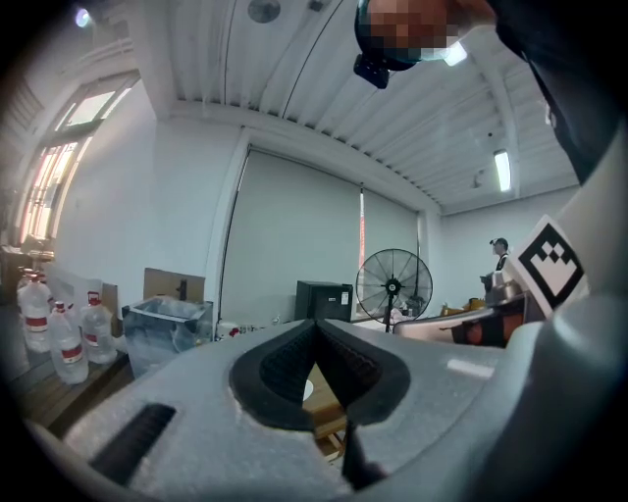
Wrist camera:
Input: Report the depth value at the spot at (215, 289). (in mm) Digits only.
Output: 1179
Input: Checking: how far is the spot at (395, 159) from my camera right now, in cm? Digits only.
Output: 208
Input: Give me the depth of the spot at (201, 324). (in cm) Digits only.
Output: 77
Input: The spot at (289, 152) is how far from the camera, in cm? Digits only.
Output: 177
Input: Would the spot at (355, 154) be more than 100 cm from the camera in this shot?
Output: yes
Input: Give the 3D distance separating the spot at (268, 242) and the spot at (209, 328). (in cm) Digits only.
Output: 103
